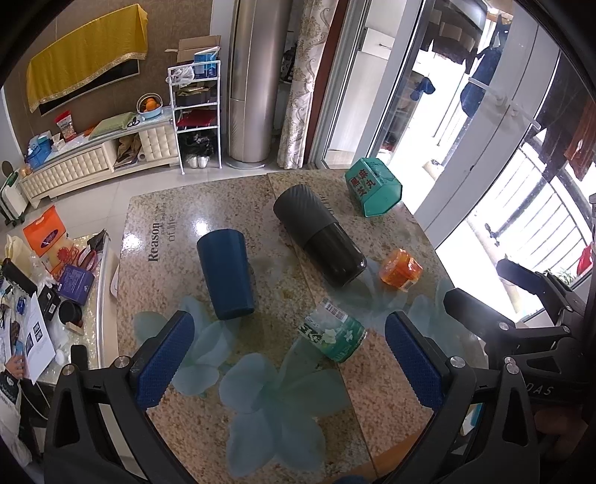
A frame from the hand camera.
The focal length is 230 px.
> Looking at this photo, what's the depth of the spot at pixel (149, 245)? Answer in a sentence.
The spot at pixel (149, 245) has a depth from the camera of 360 mm.
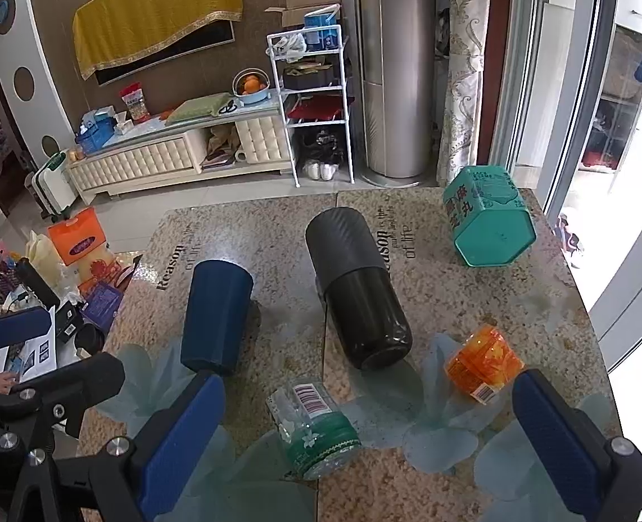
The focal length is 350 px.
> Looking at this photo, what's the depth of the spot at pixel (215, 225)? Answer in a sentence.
The spot at pixel (215, 225) has a depth from the camera of 546 mm.
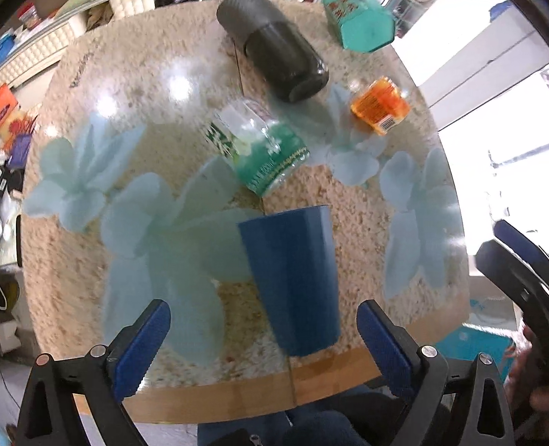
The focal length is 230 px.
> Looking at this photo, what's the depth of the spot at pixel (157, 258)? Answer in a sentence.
The spot at pixel (157, 258) has a depth from the camera of 203 mm.
